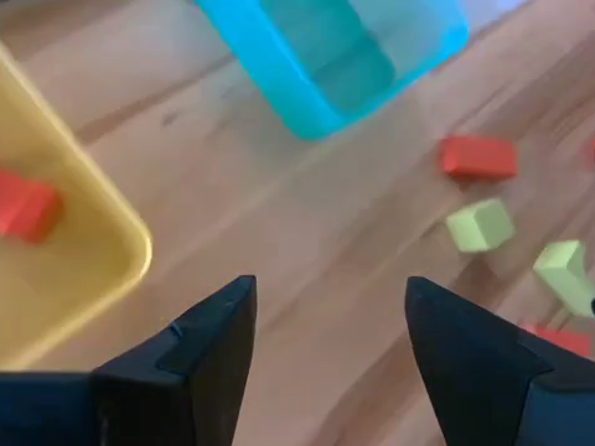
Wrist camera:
<question>Between the red block at (x=10, y=203) and the light green cube at (x=479, y=223), which would min() with key set to pixel x return, the light green cube at (x=479, y=223) or the red block at (x=10, y=203)?</question>
<answer>the red block</answer>
<question>Is there more horizontal room between the red block at (x=10, y=203) and the right edge of the photo than between it and the left edge?</question>
<answer>yes</answer>
<question>Going to the light green cube at (x=479, y=223) and then back again, does the gripper move rightward first, in the camera's view?</question>
<answer>yes</answer>
